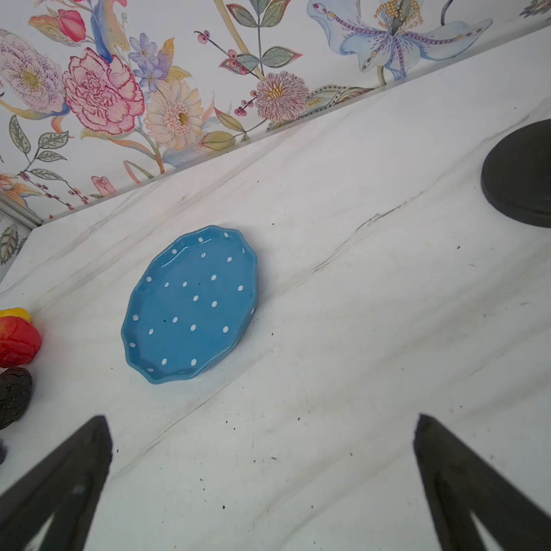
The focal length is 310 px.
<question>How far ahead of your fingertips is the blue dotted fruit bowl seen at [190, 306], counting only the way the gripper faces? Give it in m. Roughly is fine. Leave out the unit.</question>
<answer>0.26</answer>
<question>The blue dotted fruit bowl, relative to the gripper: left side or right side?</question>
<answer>left</answer>
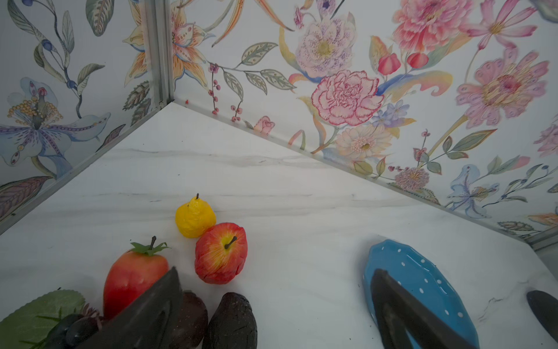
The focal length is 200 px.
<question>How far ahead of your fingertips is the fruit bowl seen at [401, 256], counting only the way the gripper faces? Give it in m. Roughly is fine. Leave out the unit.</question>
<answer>0.21</answer>
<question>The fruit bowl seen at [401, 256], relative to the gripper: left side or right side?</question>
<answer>right</answer>
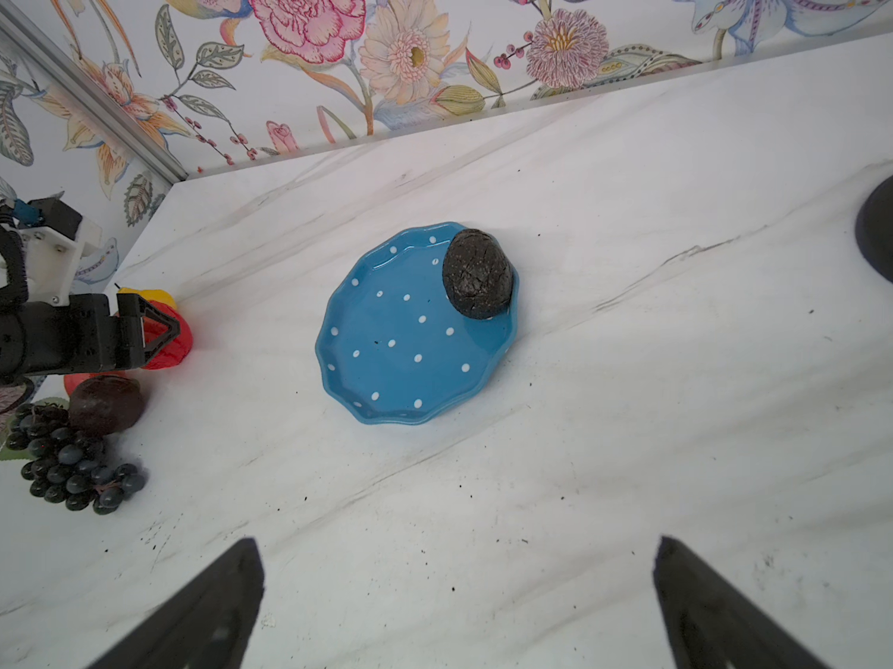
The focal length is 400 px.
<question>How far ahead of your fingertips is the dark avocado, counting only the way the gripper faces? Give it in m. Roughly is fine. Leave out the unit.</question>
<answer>0.23</answer>
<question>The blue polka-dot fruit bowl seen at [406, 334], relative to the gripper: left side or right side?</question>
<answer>left</answer>
